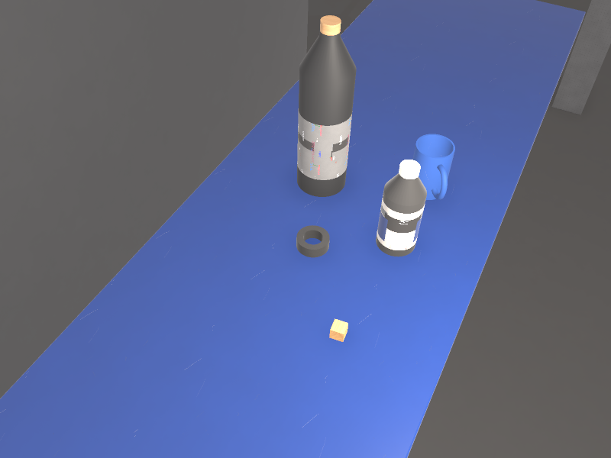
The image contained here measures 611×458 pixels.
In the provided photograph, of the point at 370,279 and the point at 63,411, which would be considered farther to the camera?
the point at 370,279

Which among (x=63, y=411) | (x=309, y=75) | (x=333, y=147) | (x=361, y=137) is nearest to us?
(x=63, y=411)

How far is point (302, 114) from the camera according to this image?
3.273ft

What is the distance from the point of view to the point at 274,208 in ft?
3.540

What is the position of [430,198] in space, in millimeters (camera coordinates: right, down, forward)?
(220, -54, 1100)

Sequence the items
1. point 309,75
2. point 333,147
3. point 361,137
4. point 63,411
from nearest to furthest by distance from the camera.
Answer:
point 63,411 → point 309,75 → point 333,147 → point 361,137

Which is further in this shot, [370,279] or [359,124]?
[359,124]

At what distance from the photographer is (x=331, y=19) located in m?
0.909

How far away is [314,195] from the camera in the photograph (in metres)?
1.102

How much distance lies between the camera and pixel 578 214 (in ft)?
8.007

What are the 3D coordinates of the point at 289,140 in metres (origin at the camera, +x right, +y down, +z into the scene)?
(-0.030, -0.172, 1.210)

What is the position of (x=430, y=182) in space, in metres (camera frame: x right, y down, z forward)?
(0.214, -0.081, 1.073)

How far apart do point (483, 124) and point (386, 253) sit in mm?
423

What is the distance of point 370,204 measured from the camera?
1.092m

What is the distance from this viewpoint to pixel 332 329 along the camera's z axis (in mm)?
883

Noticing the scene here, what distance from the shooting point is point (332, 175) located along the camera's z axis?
3.505ft

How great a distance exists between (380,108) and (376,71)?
5.56 inches

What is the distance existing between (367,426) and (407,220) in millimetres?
312

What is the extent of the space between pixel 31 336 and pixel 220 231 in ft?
1.814

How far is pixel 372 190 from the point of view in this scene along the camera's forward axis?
111.6cm

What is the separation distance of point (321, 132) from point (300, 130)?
44mm

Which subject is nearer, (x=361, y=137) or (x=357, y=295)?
(x=357, y=295)

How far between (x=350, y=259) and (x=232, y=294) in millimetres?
196
